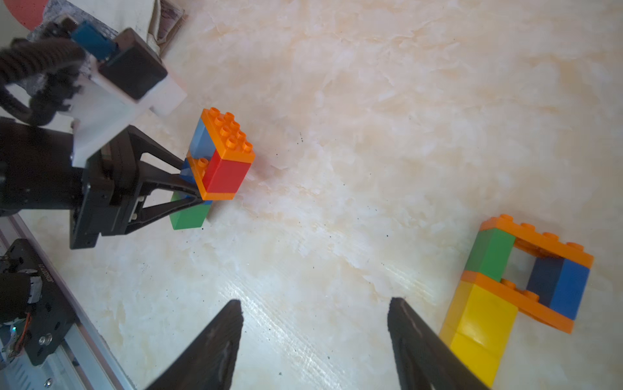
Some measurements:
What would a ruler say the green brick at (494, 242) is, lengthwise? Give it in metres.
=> Around 0.038 metres long.
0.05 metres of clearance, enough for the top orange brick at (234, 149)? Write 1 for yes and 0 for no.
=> 1
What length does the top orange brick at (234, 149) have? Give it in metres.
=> It measures roughly 0.057 metres.
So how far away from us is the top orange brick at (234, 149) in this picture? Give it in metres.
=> Somewhere near 0.195 metres.
